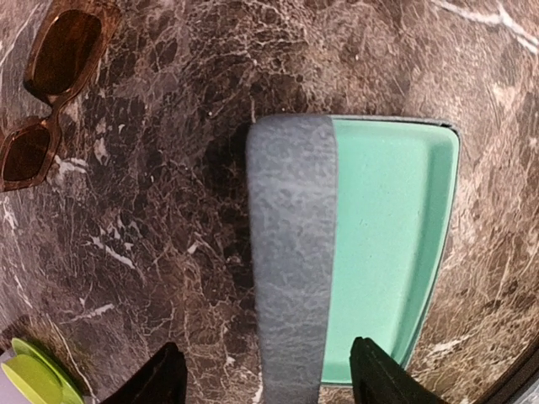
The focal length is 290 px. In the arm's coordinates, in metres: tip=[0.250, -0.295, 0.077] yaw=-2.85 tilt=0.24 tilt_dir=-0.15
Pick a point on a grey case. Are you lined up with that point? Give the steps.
Grey case: at (290, 147)
Where the gripper would land: (293, 266)
Gap right in the image ≈ 0.009 m
Gap up in the image ≈ 0.074 m
Image right, in the arm's axes = (cos(yaw), sin(yaw)) = (cos(-2.85), sin(-2.85)) = (-0.958, -0.287)
Image up, in the arm's axes = (-sin(yaw), cos(yaw)) = (0.287, -0.958)
Move = gap right × image right + gap up × image up = 0.009 × (-0.958, -0.287) + 0.074 × (0.287, -0.958) = (0.013, -0.073) m
Goal = tip + move = (0.250, -0.295) + (0.013, -0.073) = (0.263, -0.368) m
Distance to move = √(0.013² + (-0.073)²) = 0.074 m
Lined up (within 0.02 m)? 0.074 ≥ 0.02, so no
